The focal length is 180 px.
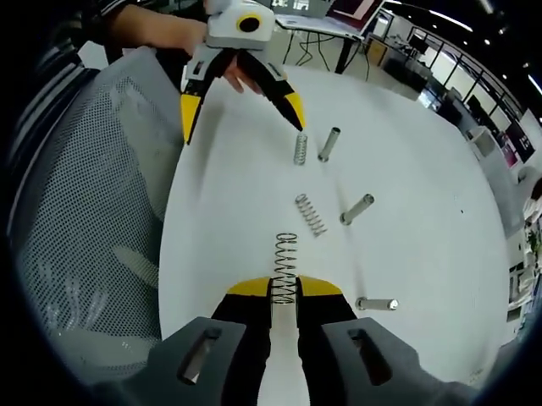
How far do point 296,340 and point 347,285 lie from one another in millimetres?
83

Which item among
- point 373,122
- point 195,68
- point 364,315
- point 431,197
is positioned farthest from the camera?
point 373,122

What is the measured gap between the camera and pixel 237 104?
0.300 meters

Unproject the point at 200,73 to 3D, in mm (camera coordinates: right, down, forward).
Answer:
(-79, -130, 136)

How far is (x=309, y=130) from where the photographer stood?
28.3 cm

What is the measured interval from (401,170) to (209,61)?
0.347 metres

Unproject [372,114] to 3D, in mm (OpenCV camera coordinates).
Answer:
(226, -207, 353)

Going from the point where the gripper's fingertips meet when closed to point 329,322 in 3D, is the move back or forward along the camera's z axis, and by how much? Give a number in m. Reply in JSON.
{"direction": "back", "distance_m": 0.067}

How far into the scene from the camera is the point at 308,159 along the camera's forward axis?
9.90 inches

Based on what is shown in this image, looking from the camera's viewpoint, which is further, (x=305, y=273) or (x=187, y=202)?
(x=187, y=202)

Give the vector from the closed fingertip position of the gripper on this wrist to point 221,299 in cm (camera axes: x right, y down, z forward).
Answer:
(-6.1, 3.7, 2.9)

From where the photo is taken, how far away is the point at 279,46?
103.1cm

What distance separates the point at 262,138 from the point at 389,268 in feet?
0.851

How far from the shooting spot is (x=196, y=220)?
0.623ft

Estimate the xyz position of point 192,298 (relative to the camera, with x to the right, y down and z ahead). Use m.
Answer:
(-0.088, 0.101, 0.149)

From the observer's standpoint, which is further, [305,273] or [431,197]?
[431,197]

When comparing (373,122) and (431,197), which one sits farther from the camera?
(373,122)

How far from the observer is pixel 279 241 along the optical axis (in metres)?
0.189

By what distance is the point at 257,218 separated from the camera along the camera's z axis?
0.201m

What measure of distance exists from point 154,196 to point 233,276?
0.158m

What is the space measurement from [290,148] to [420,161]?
308mm

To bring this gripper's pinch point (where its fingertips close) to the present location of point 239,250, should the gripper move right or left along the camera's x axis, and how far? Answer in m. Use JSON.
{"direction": "left", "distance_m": 0.045}

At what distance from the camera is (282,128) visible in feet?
0.910

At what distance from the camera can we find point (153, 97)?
7.40 inches

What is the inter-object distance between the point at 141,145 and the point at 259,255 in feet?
0.707

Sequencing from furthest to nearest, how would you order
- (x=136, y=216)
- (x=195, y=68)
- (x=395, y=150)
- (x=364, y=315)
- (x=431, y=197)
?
(x=395, y=150), (x=431, y=197), (x=136, y=216), (x=364, y=315), (x=195, y=68)

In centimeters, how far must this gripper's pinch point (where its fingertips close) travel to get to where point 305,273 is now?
5.9
